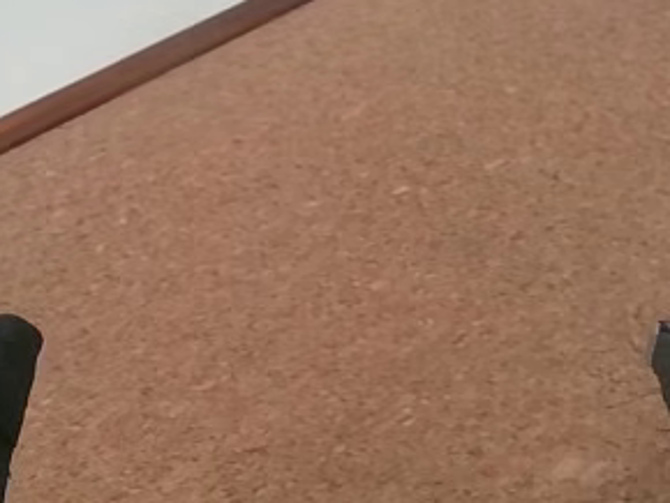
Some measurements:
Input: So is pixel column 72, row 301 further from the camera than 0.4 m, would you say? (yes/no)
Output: No
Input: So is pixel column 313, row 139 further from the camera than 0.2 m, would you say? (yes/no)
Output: Yes
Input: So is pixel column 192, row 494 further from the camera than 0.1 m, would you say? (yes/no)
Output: Yes
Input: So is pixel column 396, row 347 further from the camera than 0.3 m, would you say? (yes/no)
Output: No
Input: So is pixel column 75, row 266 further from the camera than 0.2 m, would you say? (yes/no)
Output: Yes
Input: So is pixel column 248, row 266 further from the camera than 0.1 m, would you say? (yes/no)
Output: Yes
